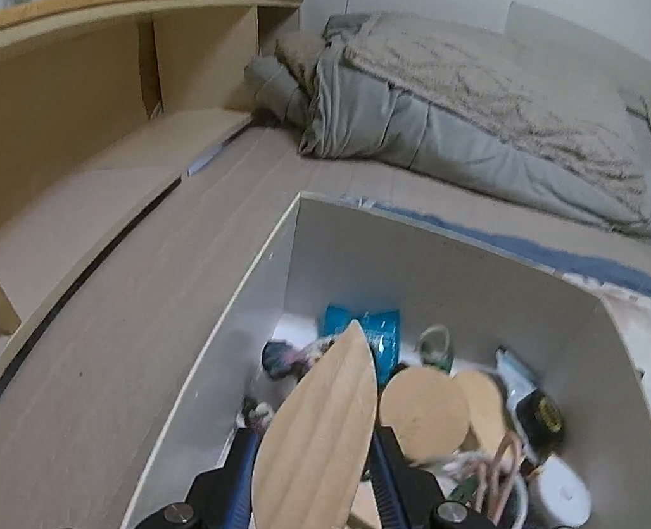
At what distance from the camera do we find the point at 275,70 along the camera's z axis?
2.274 ft

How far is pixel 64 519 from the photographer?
0.584 feet

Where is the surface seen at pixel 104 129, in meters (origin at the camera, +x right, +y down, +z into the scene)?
(-0.427, -0.291, 0.657)

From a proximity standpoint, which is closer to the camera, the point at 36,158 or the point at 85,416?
the point at 85,416

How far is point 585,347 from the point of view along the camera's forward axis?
0.264 meters

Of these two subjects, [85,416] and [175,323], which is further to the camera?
[175,323]

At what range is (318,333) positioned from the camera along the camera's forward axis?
32.3 cm

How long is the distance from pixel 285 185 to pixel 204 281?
0.245 meters

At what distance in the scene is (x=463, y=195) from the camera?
636 mm

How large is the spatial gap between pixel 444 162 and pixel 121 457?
63.0 centimetres

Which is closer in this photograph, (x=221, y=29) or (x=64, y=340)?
(x=64, y=340)

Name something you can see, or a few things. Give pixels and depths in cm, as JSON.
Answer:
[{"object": "wooden leaf", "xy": [315, 465], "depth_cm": 9.9}]

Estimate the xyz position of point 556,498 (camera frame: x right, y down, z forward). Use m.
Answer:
(0.151, 0.139, 0.182)

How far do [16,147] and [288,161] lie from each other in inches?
17.91

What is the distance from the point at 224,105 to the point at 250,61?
0.144 m

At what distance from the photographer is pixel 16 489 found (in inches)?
7.31

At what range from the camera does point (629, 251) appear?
584 millimetres

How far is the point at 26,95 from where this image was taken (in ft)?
1.429
